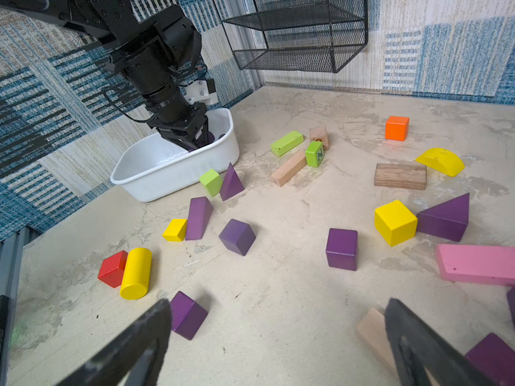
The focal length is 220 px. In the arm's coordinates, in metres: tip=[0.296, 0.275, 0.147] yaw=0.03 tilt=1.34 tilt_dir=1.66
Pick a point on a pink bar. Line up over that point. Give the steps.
Pink bar: pixel (483, 263)
Spot straight below the gripper: (321, 385)
Error right in the picture ≈ 0.155 m
Error up in the picture ≈ 0.069 m
Picture right, in the arm's axes = (cos(yaw), sin(yaw)) = (cos(0.03), sin(0.03)) = (1.000, 0.030)
Picture up, in the arm's axes = (-sin(yaw), cos(yaw)) = (-0.030, 1.000)
Move = error right × picture right + error up × picture up = 0.155 × (1.000, 0.030) + 0.069 × (-0.030, 1.000) = (0.153, 0.074) m
New position = tip + move = (0.296, 0.275) + (0.153, 0.074) = (0.449, 0.349) m
Distance to move = √(0.153² + 0.074²) = 0.170 m
Lined up already (within 0.02 m)? 0.170 ≥ 0.02, so no
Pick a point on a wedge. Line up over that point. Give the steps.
Wedge: pixel (198, 217)
Spot straight below the gripper: (321, 385)
Error right in the picture ≈ -0.161 m
Error up in the picture ≈ 0.192 m
Picture right, in the arm's axes = (cos(yaw), sin(yaw)) = (cos(0.03), sin(0.03)) = (1.000, 0.030)
Picture up, in the arm's axes = (-sin(yaw), cos(yaw)) = (-0.030, 1.000)
Move = error right × picture right + error up × picture up = -0.161 × (1.000, 0.030) + 0.192 × (-0.030, 1.000) = (-0.167, 0.187) m
New position = tip + move = (0.296, 0.275) + (-0.167, 0.187) = (0.129, 0.462) m
Distance to move = √((-0.167)² + 0.187²) = 0.251 m
Lined up already (within 0.02 m)? 0.251 ≥ 0.02, so no
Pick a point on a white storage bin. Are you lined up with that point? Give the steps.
White storage bin: pixel (173, 187)
Spot straight below the gripper: (321, 385)
Error right in the picture ≈ -0.239 m
Error up in the picture ≈ 0.279 m
Picture right, in the arm's axes = (cos(yaw), sin(yaw)) = (cos(0.03), sin(0.03)) = (1.000, 0.030)
Picture up, in the arm's axes = (-sin(yaw), cos(yaw)) = (-0.030, 1.000)
Move = error right × picture right + error up × picture up = -0.239 × (1.000, 0.030) + 0.279 × (-0.030, 1.000) = (-0.247, 0.272) m
New position = tip + move = (0.296, 0.275) + (-0.247, 0.272) = (0.049, 0.547) m
Distance to move = √((-0.247)² + 0.272²) = 0.367 m
Lined up (within 0.02 m)? 0.367 ≥ 0.02, so no
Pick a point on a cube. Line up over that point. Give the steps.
Cube: pixel (187, 314)
Spot straight below the gripper: (321, 385)
Error right in the picture ≈ -0.125 m
Error up in the picture ≈ 0.053 m
Picture right, in the arm's axes = (cos(yaw), sin(yaw)) = (cos(0.03), sin(0.03)) = (1.000, 0.030)
Picture up, in the arm's axes = (-sin(yaw), cos(yaw)) = (-0.030, 1.000)
Move = error right × picture right + error up × picture up = -0.125 × (1.000, 0.030) + 0.053 × (-0.030, 1.000) = (-0.127, 0.049) m
New position = tip + move = (0.296, 0.275) + (-0.127, 0.049) = (0.169, 0.324) m
Distance to move = √((-0.127)² + 0.049²) = 0.136 m
Lined up already (within 0.02 m)? 0.136 ≥ 0.02, so no
